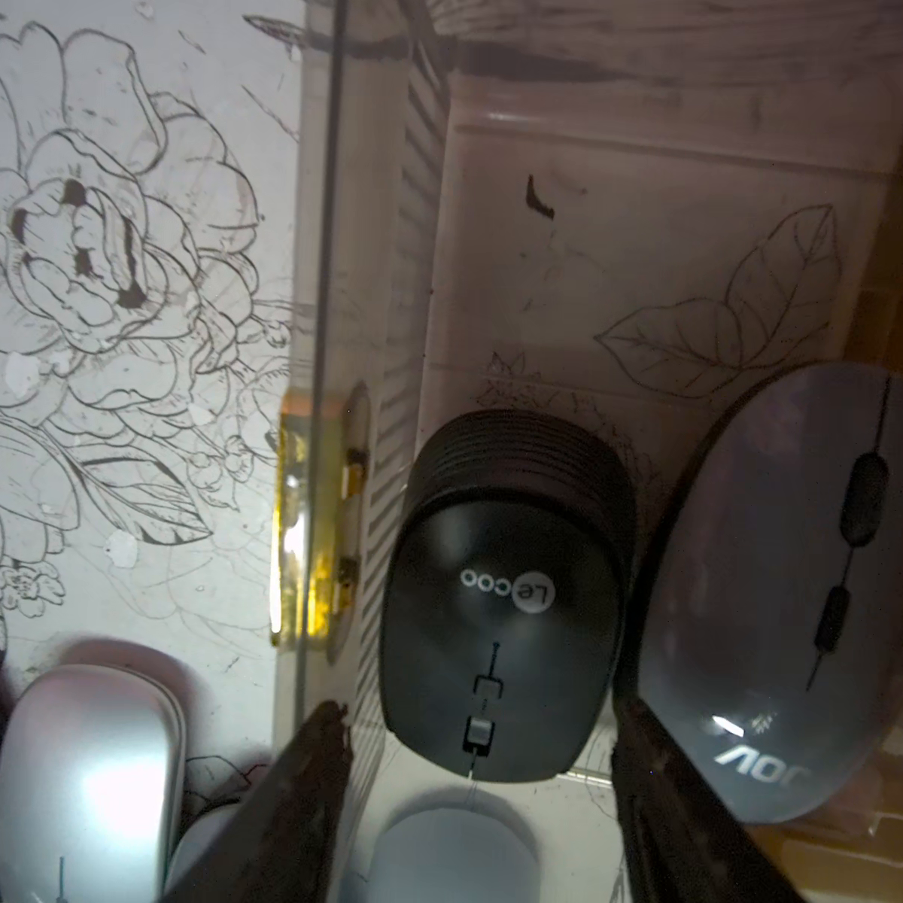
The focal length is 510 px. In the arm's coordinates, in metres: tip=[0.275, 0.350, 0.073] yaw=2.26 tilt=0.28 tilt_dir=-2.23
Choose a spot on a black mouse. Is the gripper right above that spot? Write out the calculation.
Black mouse: pixel (504, 597)
Spot straight below the gripper: (488, 675)
Gap right in the image ~ 0.003 m
Gap up in the image ~ 0.017 m
Image right, in the arm's axes = (cos(yaw), sin(yaw)) = (cos(2.26), sin(2.26)) = (-0.636, 0.772)
Image up, in the arm's axes = (-sin(yaw), cos(yaw)) = (-0.772, -0.636)
Move = gap right * image right + gap up * image up = 0.003 * (-0.636, 0.772) + 0.017 * (-0.772, -0.636) = (-0.015, -0.008) m
New position = tip + move = (0.275, 0.350) + (-0.015, -0.008) = (0.260, 0.342) m
Length of the move = sqrt((-0.015)**2 + (-0.008)**2) = 0.017 m
Lined up (within 0.02 m)? 0.017 < 0.02, so yes
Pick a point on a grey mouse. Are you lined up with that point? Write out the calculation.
Grey mouse: pixel (801, 562)
Spot straight below the gripper: (488, 675)
Gap right in the image ~ 0.064 m
Gap up in the image ~ 0.025 m
Image right, in the arm's axes = (cos(yaw), sin(yaw)) = (cos(2.26), sin(2.26)) = (-0.636, 0.772)
Image up, in the arm's axes = (-sin(yaw), cos(yaw)) = (-0.772, -0.636)
Move = gap right * image right + gap up * image up = 0.064 * (-0.636, 0.772) + 0.025 * (-0.772, -0.636) = (-0.060, 0.034) m
New position = tip + move = (0.275, 0.350) + (-0.060, 0.034) = (0.215, 0.384) m
Length of the move = sqrt((-0.060)**2 + 0.034**2) = 0.069 m
Lined up (within 0.02 m)? 0.069 >= 0.02, so no
